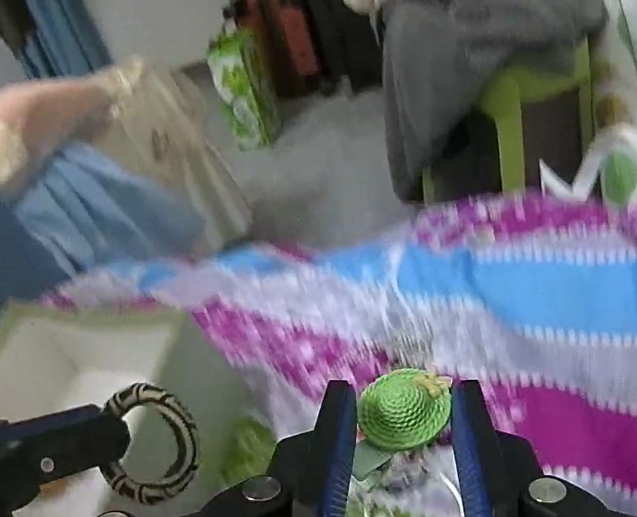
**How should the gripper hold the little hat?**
Close the jaws gently on its brim so the woven shape isn't crushed.

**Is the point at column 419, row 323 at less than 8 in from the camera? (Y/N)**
N

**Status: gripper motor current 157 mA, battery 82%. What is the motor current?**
157 mA

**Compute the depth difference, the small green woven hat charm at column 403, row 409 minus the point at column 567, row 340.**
-8.4 in

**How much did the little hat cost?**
Can't tell from the photo.

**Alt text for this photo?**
A gripper's jaws on either side of a tiny green woven hat above a colorful striped cloth, with a patterned ring to the left.

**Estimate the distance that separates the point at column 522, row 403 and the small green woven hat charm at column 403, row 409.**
9.1 in

